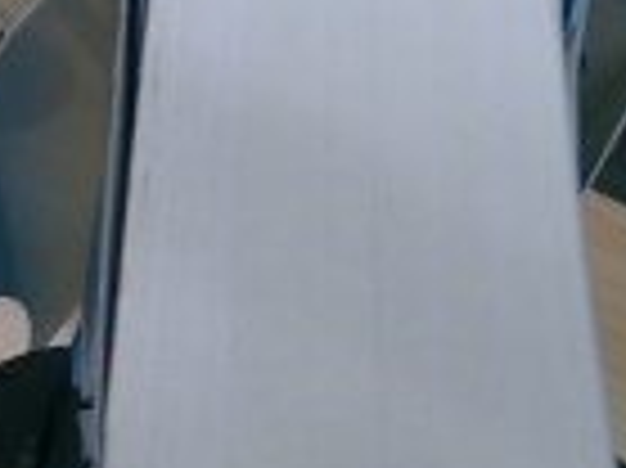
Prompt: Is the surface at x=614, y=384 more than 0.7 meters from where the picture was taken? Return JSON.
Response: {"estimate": false}

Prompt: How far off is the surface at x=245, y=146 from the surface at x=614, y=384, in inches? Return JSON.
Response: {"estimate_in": 11.8}

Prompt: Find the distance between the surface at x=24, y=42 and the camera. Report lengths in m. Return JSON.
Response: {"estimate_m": 0.190}

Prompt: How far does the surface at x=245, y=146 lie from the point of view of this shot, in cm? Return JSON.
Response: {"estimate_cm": 8.5}

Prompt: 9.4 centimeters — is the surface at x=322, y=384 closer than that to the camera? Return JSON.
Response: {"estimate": true}

